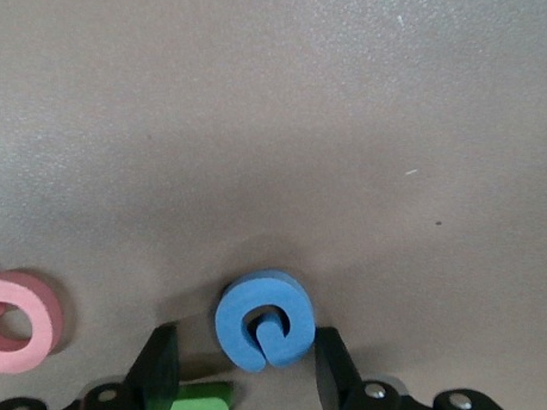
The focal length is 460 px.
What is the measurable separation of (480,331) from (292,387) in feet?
0.214

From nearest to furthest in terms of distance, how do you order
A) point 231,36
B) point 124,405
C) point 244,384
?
point 124,405, point 231,36, point 244,384

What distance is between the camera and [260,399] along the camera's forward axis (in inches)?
6.36

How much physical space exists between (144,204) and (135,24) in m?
0.055

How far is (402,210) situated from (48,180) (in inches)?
4.44

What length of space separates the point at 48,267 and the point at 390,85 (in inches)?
4.91

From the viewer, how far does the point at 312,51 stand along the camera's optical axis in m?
0.135

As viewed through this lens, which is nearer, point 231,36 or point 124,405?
point 124,405

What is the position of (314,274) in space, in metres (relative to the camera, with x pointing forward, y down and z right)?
(0.150, 0.022, 0.013)

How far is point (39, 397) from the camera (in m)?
0.165

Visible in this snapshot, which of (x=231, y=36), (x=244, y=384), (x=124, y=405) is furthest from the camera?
(x=244, y=384)

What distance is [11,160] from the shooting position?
0.147 m

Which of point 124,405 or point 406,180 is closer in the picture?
point 124,405

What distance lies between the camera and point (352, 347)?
15.5 cm

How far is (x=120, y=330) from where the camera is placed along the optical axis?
0.519 ft

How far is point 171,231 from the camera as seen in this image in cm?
14.9

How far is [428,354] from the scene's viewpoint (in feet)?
0.508

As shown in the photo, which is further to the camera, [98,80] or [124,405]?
[98,80]

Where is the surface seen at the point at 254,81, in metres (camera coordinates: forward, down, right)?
(0.138, -0.037, -0.006)

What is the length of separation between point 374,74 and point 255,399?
11.5 centimetres

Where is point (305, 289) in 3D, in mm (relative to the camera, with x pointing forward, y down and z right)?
(151, 27, 10)

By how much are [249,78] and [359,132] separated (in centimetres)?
3.7

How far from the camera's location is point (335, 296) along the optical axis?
0.152 meters
